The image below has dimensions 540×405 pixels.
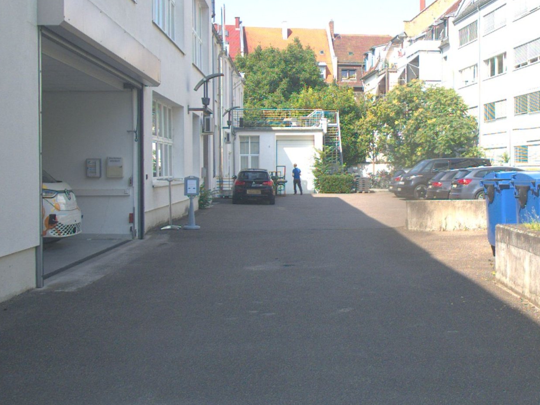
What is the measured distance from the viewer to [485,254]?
11750 mm

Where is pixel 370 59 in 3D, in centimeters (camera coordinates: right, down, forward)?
(1124, -1526, 7765)

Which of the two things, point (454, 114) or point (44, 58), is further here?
point (454, 114)

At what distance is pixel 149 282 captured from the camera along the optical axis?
10.2m

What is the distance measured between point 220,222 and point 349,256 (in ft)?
26.2

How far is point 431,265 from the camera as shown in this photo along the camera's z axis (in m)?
10.8

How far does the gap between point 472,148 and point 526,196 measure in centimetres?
3995

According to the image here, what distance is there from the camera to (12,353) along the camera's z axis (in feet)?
20.9

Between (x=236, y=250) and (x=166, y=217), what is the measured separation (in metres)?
4.99

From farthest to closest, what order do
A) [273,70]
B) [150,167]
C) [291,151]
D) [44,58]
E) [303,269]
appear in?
[273,70] > [291,151] > [150,167] > [303,269] > [44,58]

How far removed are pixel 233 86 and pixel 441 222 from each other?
30411 mm

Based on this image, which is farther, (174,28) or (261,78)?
(261,78)

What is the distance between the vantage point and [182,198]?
810 inches

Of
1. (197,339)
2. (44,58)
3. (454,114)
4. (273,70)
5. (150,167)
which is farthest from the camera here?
(273,70)

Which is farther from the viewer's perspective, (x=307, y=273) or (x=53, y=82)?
(x=53, y=82)

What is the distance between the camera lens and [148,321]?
7.42 m

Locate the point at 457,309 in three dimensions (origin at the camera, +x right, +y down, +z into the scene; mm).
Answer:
(2011, 1096, 7458)

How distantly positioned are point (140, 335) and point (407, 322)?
103 inches

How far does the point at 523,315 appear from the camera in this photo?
7044mm

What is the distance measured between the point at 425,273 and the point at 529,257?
2.39 m

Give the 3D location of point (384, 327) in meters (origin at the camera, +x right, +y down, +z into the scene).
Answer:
(1.11, 1.16, 6.77)

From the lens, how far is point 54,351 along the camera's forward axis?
645cm

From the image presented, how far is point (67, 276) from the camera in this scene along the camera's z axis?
10.9 m
